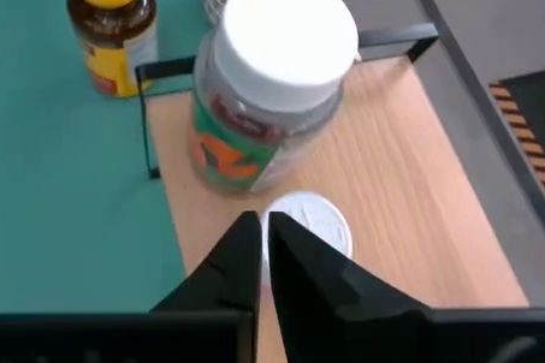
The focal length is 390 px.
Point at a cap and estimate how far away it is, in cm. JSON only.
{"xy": [286, 34], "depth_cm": 13.6}
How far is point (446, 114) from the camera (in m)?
1.407
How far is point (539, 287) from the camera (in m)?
1.230
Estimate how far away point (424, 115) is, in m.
0.271
